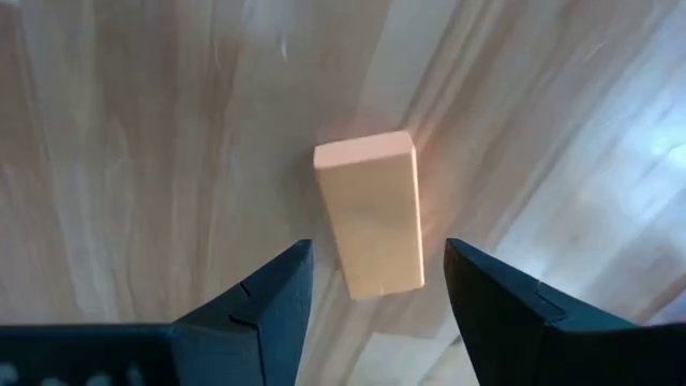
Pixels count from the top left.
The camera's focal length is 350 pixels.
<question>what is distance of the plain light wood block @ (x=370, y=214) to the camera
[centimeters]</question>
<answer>It's about 11.4 centimeters away.</answer>
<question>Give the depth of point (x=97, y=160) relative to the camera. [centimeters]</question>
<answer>11.1 centimeters, roughly.</answer>
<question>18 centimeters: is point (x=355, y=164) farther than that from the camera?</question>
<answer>no</answer>
